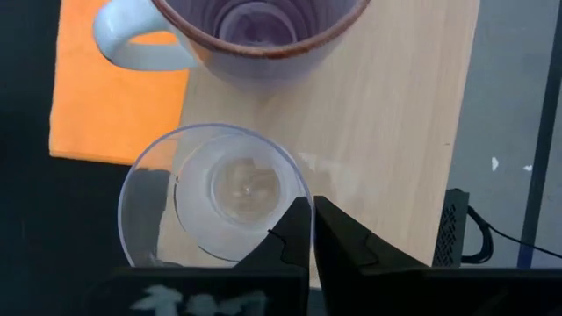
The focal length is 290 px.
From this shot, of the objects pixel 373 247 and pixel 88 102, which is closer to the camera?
pixel 373 247

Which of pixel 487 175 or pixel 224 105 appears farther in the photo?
pixel 487 175

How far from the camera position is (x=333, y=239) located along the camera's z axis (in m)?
0.073

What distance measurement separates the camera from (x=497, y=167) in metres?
1.291

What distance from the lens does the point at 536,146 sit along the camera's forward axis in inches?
51.64

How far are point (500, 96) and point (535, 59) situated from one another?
0.249 m

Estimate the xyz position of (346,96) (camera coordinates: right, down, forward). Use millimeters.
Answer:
(46, -46, 203)

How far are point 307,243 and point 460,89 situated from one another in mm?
204

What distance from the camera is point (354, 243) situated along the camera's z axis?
0.068m

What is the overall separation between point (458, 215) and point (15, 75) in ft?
2.680

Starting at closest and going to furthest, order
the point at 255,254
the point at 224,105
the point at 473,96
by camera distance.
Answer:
1. the point at 255,254
2. the point at 224,105
3. the point at 473,96

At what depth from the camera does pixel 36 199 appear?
313 mm

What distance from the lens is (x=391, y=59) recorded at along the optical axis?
0.676 feet

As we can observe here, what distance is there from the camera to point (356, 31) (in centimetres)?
20.4

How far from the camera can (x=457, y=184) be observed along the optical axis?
1.271 m

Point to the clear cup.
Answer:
(215, 204)

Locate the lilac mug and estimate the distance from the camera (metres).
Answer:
[255, 35], 0.193 metres

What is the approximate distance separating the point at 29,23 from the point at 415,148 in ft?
1.354

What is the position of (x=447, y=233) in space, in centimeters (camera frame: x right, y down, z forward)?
(38.2, 17.1, 65.6)
